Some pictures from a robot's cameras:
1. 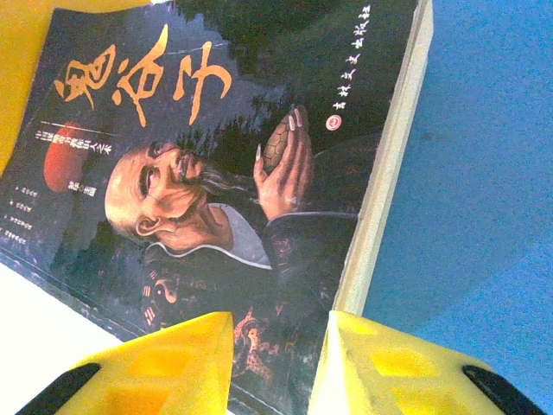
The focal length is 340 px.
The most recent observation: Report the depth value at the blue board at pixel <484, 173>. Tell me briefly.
About 13.1 centimetres.
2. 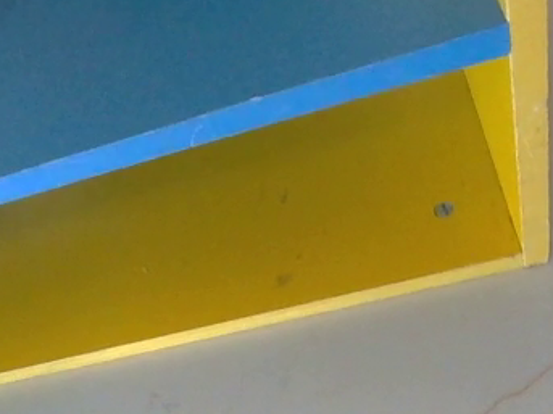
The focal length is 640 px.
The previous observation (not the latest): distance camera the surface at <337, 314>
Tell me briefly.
Depth: 8.7 centimetres.
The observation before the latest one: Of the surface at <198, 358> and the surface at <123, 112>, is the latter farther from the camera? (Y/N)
Y
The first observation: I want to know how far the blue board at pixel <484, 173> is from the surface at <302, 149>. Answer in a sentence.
That's roughly 7.5 centimetres.
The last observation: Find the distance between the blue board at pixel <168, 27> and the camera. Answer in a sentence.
The camera is 24.2 centimetres from the blue board at pixel <168, 27>.
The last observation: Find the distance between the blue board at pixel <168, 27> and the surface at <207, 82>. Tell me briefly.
Best guess: 3.9 centimetres.
